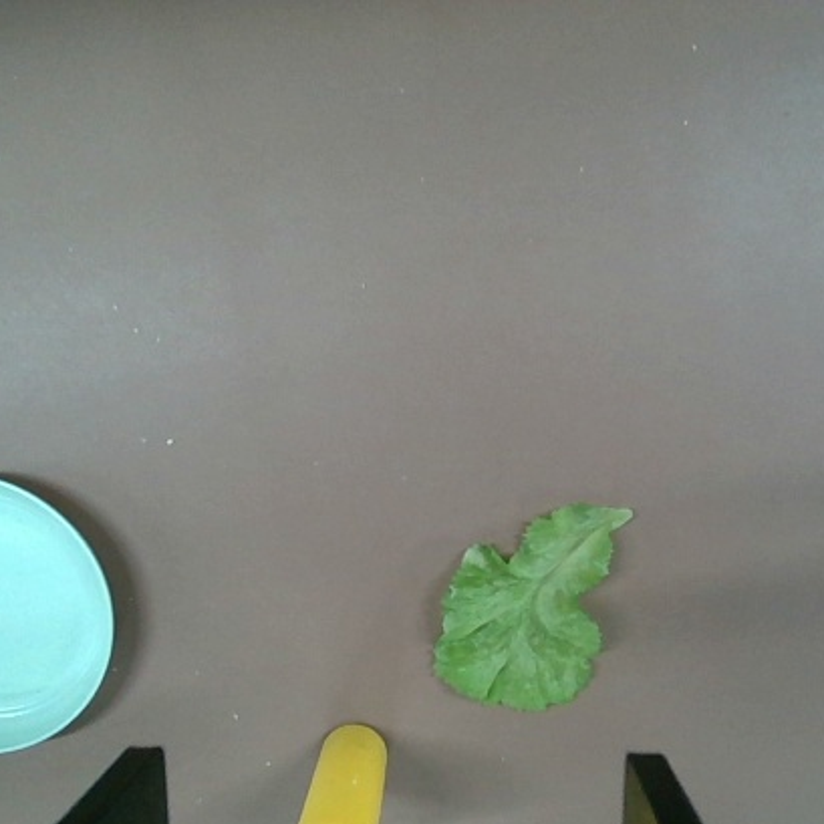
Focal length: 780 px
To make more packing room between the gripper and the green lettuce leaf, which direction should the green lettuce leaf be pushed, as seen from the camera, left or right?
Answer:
right
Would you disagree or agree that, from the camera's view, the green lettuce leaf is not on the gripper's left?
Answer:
agree
